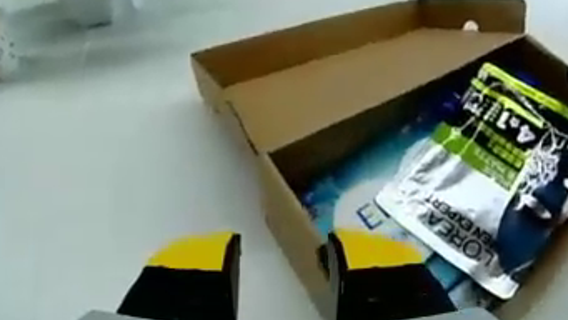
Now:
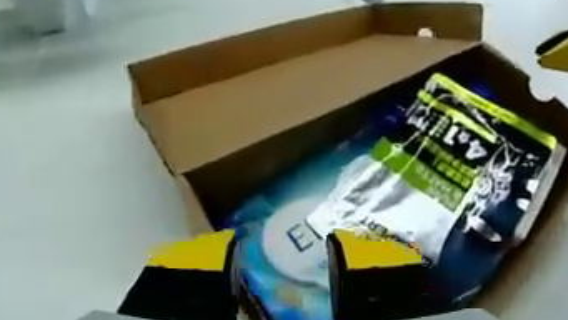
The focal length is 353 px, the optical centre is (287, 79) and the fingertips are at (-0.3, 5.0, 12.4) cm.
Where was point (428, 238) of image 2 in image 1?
[487, 215]
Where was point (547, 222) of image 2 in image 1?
out of view
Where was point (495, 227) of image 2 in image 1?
[546, 204]
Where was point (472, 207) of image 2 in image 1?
[524, 186]
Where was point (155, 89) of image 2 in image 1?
[225, 75]
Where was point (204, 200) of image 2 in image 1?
[287, 179]
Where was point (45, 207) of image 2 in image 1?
[102, 196]
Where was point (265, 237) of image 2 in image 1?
[336, 217]
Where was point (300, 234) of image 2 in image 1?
[370, 213]
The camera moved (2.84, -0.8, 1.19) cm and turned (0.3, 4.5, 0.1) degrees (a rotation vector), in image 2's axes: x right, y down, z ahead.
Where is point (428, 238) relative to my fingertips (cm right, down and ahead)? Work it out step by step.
Same point in image 1: (487, 215)
Lens distortion: too large to triangulate
Estimated depth ≈ 19.0 cm
Right of the camera ≈ 8.7 cm
Down from the camera ≈ 9.8 cm
From the fingertips = (right, down, depth) - fingertips = (8.7, 9.8, 19.0) - (-0.3, 5.0, 12.4) = (9.0, 4.8, 6.6) cm
Between the fingers? no
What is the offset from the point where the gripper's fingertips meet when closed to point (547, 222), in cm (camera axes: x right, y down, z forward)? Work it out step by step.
Same point in image 1: out of view, so can't triangulate
Estimated depth ≈ 18.3 cm
Right of the camera ≈ 18.2 cm
Down from the camera ≈ 10.0 cm
From the fingertips = (right, down, depth) - fingertips = (18.2, 10.0, 18.3) - (-0.3, 5.0, 12.4) = (18.5, 5.0, 5.9) cm
Between the fingers? no
